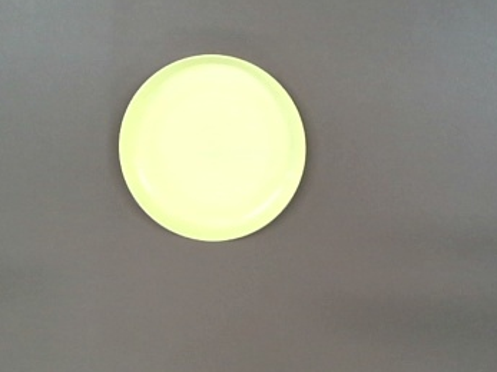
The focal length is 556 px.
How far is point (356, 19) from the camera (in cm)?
53.4
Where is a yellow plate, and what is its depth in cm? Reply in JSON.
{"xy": [212, 147], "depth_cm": 56.0}
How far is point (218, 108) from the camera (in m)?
0.551
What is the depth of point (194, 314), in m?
0.604
